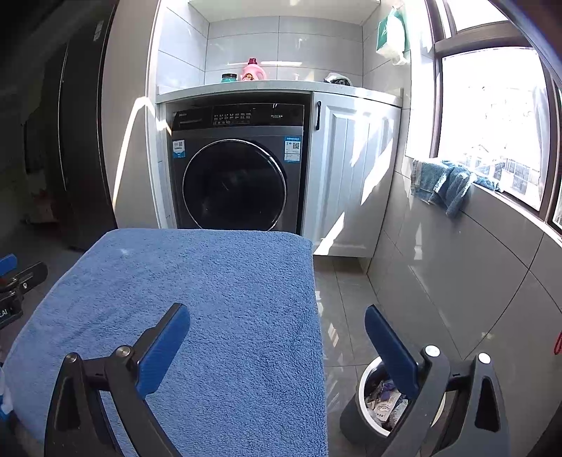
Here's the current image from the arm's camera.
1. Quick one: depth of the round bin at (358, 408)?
13.5 inches
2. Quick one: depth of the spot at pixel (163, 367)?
2.9 inches
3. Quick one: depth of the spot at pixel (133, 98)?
25.0 inches
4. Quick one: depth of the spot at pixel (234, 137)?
31.4 inches
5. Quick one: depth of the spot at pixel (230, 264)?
16.7 inches
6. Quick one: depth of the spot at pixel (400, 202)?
32.0 inches
